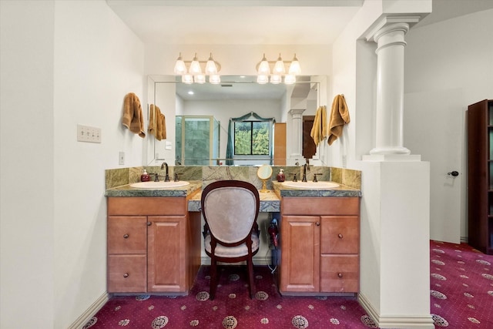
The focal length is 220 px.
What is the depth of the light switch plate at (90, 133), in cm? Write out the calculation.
Edges: (76, 133), (101, 133)
Actual size ≈ 15.9 cm
Size in pixels = 101 - 76 = 25 px
Distance = focal length · actual size / size in pixels = 220 · 15.9 / 25 = 139.9 cm
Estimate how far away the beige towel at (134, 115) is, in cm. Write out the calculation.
Edges: (129, 92), (134, 133)
Actual size ≈ 35.8 cm
Size in pixels = √((134 - 129)² + (133 - 92)²) = 41 px
Distance = focal length · actual size / size in pixels = 220 · 35.8 / 41 = 192.1 cm
